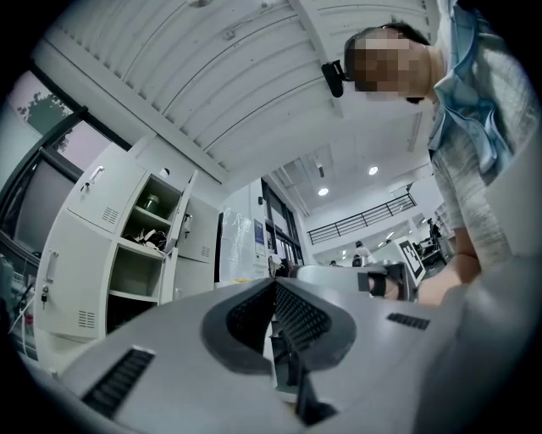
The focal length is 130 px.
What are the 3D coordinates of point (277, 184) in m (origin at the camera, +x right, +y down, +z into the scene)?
(0.214, -1.309, 4.854)

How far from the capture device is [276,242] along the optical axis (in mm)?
3522

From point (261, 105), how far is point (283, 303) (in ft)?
5.656

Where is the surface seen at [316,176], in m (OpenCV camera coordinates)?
(1.768, -1.647, 4.802)

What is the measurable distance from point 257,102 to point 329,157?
3.657 metres

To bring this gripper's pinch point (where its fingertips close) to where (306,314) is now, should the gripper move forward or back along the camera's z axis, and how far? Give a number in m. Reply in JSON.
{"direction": "back", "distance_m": 0.042}

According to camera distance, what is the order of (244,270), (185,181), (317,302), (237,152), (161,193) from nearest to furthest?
(317,302) → (161,193) → (244,270) → (185,181) → (237,152)

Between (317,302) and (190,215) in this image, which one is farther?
(190,215)

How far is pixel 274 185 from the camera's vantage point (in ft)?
15.971

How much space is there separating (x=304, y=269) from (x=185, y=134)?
1984 mm

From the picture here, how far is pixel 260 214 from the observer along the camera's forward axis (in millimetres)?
2743

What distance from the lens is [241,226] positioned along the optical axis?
1265 mm

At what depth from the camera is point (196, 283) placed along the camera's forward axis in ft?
2.016

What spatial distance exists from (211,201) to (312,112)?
172.1cm

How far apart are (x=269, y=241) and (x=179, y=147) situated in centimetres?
278.4

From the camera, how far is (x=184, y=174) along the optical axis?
1.315 meters

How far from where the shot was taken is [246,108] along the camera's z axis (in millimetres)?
1182

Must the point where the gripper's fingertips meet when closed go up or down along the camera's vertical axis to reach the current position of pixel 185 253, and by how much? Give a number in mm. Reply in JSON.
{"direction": "down", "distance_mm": 146}

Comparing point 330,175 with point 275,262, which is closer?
point 275,262

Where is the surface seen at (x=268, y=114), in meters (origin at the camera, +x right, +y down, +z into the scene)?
(-0.035, -1.223, 1.272)

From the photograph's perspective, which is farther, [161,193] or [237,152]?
[237,152]

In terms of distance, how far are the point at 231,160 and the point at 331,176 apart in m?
4.304

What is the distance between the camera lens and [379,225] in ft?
15.360

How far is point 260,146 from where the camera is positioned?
1619mm

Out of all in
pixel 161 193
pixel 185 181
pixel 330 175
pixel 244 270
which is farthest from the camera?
pixel 330 175

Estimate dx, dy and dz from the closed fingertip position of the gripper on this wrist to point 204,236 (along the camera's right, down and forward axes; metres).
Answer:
(-0.460, 0.068, 0.687)

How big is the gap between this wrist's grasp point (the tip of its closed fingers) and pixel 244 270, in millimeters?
1075
